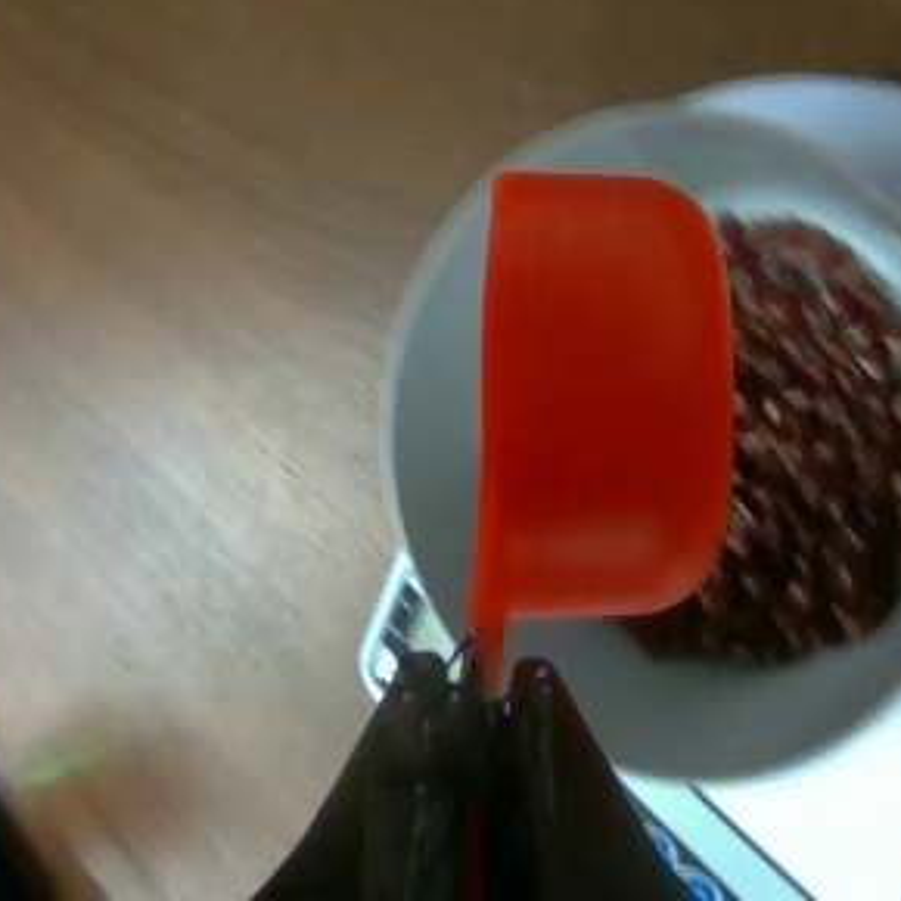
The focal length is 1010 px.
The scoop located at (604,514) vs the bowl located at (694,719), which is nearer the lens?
scoop
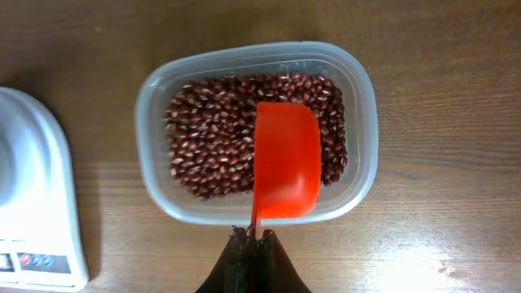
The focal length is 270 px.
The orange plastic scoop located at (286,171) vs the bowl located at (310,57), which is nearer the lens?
orange plastic scoop
